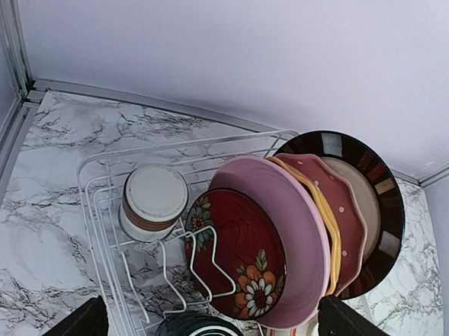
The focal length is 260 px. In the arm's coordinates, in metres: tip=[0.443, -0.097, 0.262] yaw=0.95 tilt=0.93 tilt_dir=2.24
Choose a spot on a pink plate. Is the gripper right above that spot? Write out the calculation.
Pink plate: pixel (292, 210)
Where the gripper would land: (146, 303)
Gap right in the picture: about 0.099 m
Gap up in the picture: about 0.078 m
Picture right, in the arm's axes = (cos(yaw), sin(yaw)) = (cos(0.95), sin(0.95)) = (0.582, 0.813)
Picture up, in the arm's axes = (-sin(yaw), cos(yaw)) = (-0.813, 0.582)
Move = gap right * picture right + gap up * picture up = 0.099 * (0.582, 0.813) + 0.078 * (-0.813, 0.582) = (-0.006, 0.126) m
Goal = tip + move = (0.443, -0.097) + (-0.006, 0.126) = (0.437, 0.029) m
Distance to move = sqrt((-0.006)^2 + 0.126^2) = 0.126 m
Lined up (within 0.02 m)? 0.126 >= 0.02, so no
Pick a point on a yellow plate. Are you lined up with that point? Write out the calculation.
Yellow plate: pixel (321, 202)
Where the gripper would land: (146, 303)
Gap right in the picture: about 0.121 m
Gap up in the picture: about 0.082 m
Picture right, in the arm's axes = (cos(yaw), sin(yaw)) = (cos(0.95), sin(0.95)) = (0.582, 0.813)
Picture up, in the arm's axes = (-sin(yaw), cos(yaw)) = (-0.813, 0.582)
Move = gap right * picture right + gap up * picture up = 0.121 * (0.582, 0.813) + 0.082 * (-0.813, 0.582) = (0.004, 0.146) m
Goal = tip + move = (0.443, -0.097) + (0.004, 0.146) = (0.447, 0.049) m
Distance to move = sqrt(0.004^2 + 0.146^2) = 0.146 m
Lined up (within 0.02 m)? 0.146 >= 0.02, so no
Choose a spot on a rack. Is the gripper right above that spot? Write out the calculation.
Rack: pixel (126, 286)
Where the gripper would land: (146, 303)
Gap right in the picture: about -0.028 m
Gap up in the picture: about 0.020 m
Picture right, in the arm's axes = (cos(yaw), sin(yaw)) = (cos(0.95), sin(0.95)) = (0.582, 0.813)
Picture up, in the arm's axes = (-sin(yaw), cos(yaw)) = (-0.813, 0.582)
Move = gap right * picture right + gap up * picture up = -0.028 * (0.582, 0.813) + 0.020 * (-0.813, 0.582) = (-0.033, -0.011) m
Goal = tip + move = (0.443, -0.097) + (-0.033, -0.011) = (0.410, -0.108) m
Distance to move = sqrt((-0.033)^2 + (-0.011)^2) = 0.035 m
Lined up (within 0.02 m)? 0.035 >= 0.02, so no
